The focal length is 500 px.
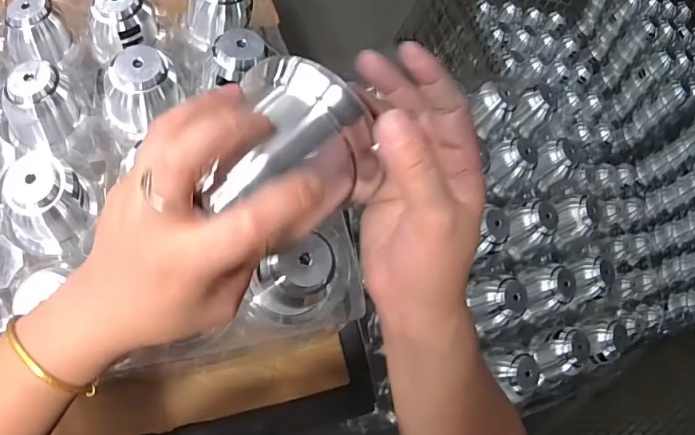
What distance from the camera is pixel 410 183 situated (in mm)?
219

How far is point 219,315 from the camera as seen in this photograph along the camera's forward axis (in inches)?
9.13

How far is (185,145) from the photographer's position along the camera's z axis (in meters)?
0.175

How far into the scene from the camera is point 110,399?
0.451 meters

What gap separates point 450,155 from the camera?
24.8cm

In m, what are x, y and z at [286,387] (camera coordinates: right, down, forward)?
(-0.062, 0.190, 0.530)

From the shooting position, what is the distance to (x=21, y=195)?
14.04 inches

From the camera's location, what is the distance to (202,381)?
1.633 ft

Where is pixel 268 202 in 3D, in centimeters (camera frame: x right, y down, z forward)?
(-3.0, -0.5, 18.5)

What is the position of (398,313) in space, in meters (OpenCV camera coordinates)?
(0.028, 0.050, 0.259)

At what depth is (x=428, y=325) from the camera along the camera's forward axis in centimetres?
25.2

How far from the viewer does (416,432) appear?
30.6 centimetres
